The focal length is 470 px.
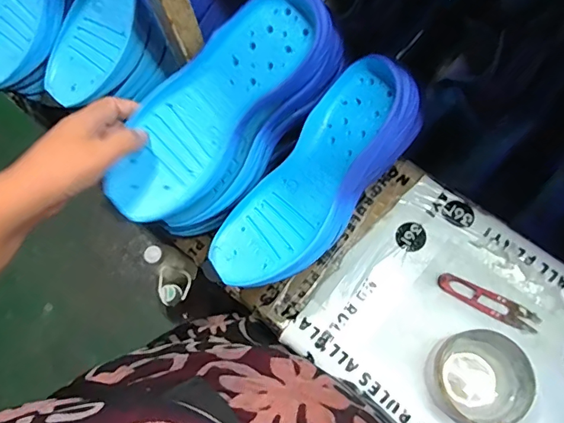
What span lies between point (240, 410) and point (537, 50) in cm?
54.5

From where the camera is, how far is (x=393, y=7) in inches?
24.60

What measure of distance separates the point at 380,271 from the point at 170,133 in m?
0.257

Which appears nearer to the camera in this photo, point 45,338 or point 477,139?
point 477,139

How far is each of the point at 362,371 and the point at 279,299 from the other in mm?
112

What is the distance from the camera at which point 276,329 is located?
49.7 centimetres

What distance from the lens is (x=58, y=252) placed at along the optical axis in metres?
1.265

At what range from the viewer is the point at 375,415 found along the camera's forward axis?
0.371m

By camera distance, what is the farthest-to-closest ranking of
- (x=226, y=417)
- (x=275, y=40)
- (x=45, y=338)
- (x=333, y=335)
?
(x=45, y=338), (x=333, y=335), (x=275, y=40), (x=226, y=417)

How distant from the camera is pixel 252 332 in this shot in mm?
551

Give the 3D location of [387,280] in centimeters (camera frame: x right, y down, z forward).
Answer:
(11.2, 7.3, 49.9)

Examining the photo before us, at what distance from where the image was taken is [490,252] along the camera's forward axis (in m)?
0.497

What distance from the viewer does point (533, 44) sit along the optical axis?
576 mm

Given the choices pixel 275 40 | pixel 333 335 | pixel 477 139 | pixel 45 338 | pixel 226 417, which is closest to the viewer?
pixel 226 417

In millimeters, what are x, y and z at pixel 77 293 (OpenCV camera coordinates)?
(-541, 217, 1244)

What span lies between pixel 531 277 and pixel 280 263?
263 mm

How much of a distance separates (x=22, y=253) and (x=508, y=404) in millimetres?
1235

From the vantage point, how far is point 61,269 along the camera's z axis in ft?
4.129

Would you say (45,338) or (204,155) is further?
(45,338)

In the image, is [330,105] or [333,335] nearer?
[330,105]

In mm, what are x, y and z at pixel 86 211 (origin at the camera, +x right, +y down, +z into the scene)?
(-527, -1, 1267)

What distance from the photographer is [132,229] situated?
4.097 ft

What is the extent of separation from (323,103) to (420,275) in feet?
0.689
